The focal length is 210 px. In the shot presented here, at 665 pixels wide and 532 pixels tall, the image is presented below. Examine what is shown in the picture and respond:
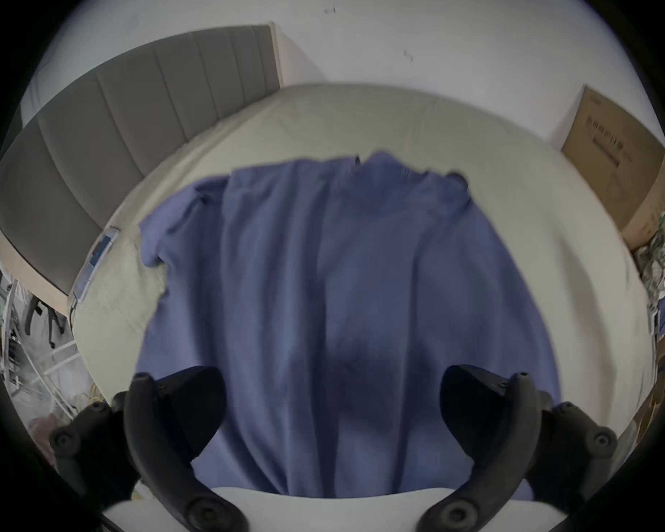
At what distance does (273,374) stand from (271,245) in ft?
0.340

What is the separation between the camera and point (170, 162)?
0.331m

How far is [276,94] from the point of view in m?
0.628

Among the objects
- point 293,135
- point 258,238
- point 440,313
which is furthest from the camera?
point 293,135

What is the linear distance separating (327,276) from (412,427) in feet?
0.401

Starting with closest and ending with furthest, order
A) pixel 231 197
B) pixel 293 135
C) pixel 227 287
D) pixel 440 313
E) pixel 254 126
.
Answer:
pixel 440 313 < pixel 227 287 < pixel 231 197 < pixel 293 135 < pixel 254 126

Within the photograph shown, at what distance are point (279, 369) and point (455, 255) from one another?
0.158 metres

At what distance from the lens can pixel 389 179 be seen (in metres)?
0.200

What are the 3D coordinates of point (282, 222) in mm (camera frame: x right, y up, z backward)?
(-46, 40, -184)

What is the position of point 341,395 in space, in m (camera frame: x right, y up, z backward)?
(0.005, -0.078, -0.108)

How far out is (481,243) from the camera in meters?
0.165

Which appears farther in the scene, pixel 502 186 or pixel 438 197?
pixel 502 186

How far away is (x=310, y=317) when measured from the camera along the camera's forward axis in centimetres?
13.1

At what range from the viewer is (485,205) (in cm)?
20.5

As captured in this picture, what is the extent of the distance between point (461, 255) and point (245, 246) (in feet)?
0.624

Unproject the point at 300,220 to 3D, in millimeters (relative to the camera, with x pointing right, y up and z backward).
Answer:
(-29, 41, -183)

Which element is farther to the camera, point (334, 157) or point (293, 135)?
point (293, 135)

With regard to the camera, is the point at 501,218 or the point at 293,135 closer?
the point at 501,218

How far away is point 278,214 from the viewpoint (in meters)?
0.188

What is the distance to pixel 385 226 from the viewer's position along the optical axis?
165 millimetres

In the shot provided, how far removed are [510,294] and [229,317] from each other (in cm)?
23.4

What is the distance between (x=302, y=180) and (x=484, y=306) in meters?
0.217

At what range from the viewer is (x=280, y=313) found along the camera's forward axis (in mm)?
136
